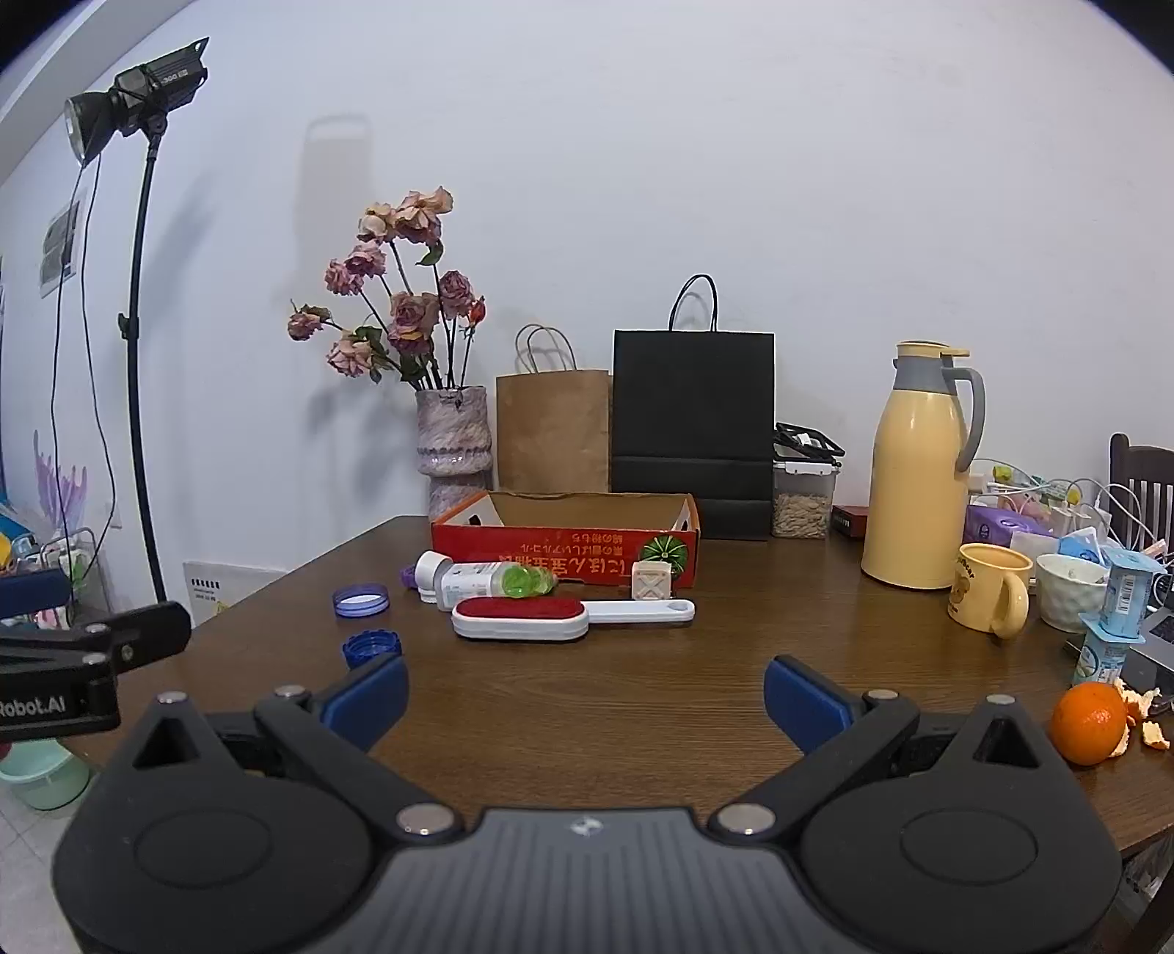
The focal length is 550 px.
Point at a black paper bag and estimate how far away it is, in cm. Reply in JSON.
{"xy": [690, 395], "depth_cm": 82.9}
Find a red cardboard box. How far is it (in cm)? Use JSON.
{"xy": [588, 538], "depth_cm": 65.1}
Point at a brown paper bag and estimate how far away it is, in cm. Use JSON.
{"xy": [552, 415], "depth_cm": 91.7}
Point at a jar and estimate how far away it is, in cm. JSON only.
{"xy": [805, 485], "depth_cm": 83.7}
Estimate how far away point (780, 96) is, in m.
0.745
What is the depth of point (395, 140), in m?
0.878
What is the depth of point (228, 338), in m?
1.052
